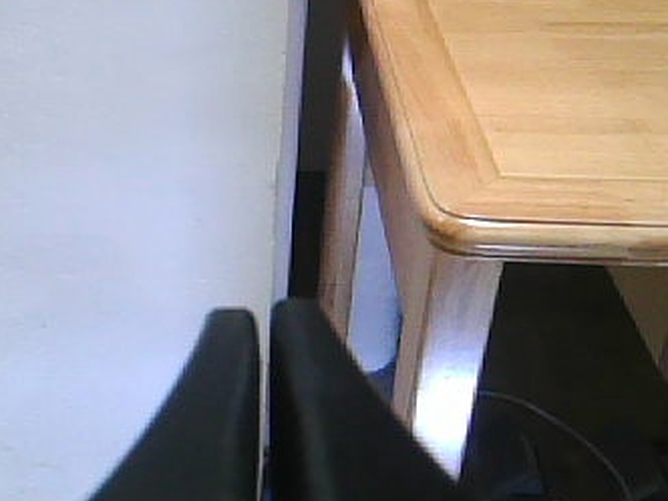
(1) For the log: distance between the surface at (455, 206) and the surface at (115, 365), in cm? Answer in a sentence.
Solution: Taking depth into account, the surface at (455, 206) and the surface at (115, 365) are 45.6 centimetres apart.
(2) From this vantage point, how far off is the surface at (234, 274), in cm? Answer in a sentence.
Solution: The surface at (234, 274) lies at roughly 81.4 centimetres from the camera.
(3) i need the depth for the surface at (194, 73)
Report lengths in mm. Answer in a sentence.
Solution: The distance from the camera to the surface at (194, 73) is 672 millimetres.
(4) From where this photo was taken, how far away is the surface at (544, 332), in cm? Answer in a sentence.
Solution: From the viewpoint of this photo, the surface at (544, 332) is 139.2 centimetres away.
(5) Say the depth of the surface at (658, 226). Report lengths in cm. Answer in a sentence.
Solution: The camera sees the surface at (658, 226) at a depth of 49.0 centimetres.
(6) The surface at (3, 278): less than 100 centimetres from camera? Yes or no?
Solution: yes
